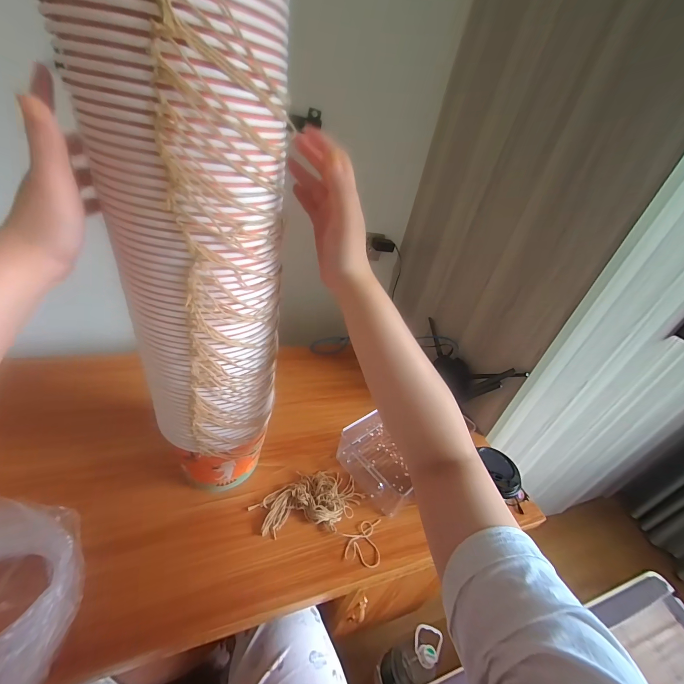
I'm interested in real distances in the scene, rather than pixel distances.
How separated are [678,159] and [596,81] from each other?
0.201 metres

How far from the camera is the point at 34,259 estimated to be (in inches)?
8.86

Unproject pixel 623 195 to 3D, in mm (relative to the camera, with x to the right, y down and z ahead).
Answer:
(415, -216, 454)

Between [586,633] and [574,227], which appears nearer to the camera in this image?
[586,633]

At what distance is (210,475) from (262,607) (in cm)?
19.9

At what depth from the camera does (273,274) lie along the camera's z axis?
0.333 m

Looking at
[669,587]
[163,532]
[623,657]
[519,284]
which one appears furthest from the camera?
[669,587]

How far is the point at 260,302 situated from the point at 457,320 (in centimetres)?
60.0

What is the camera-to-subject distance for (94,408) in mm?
581

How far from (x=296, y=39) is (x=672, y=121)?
66.8 centimetres

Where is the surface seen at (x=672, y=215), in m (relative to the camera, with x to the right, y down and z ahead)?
(0.494, -0.190, 0.461)

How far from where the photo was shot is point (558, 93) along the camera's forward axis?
55.0cm

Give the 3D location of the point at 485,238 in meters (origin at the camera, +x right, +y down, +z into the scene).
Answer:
(0.324, -0.235, 0.698)

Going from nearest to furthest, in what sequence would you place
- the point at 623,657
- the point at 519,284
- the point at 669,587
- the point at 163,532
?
the point at 623,657 < the point at 163,532 < the point at 519,284 < the point at 669,587

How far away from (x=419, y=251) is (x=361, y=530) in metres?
0.728

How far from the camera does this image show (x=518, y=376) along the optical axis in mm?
613

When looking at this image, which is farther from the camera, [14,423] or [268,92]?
[14,423]

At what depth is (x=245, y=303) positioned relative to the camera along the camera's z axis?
31.6 centimetres

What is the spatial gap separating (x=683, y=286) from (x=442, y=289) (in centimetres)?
45.6

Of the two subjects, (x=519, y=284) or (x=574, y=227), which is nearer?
(x=574, y=227)

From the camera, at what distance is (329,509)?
500 mm

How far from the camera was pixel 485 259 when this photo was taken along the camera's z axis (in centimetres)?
69.7

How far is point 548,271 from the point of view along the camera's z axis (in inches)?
21.80
